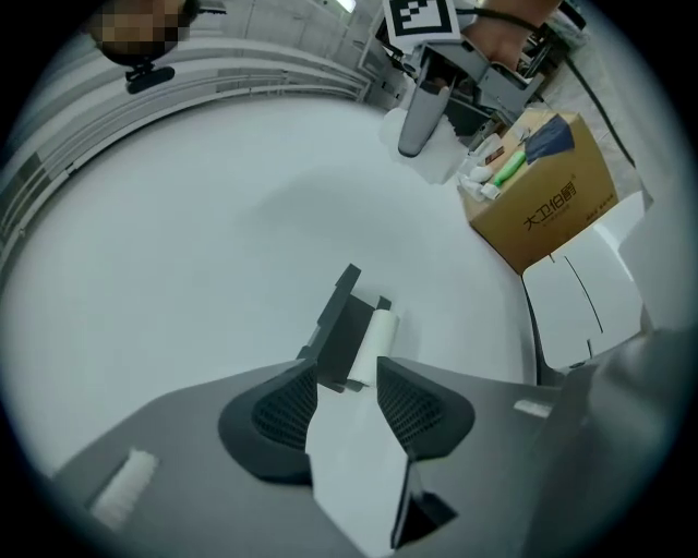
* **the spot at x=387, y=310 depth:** 9.6 in
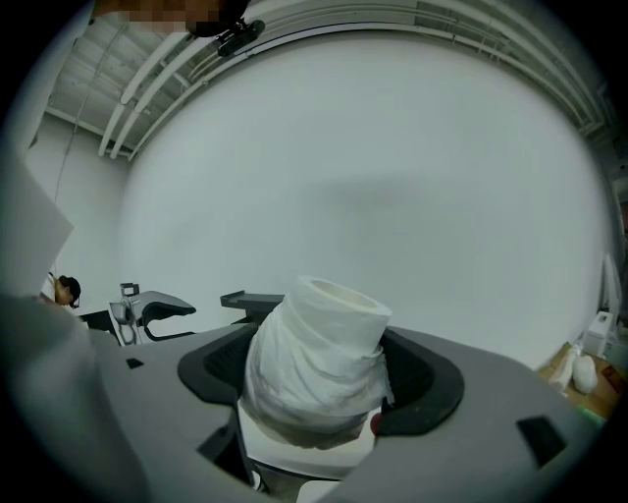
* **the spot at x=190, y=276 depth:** 16.3 in
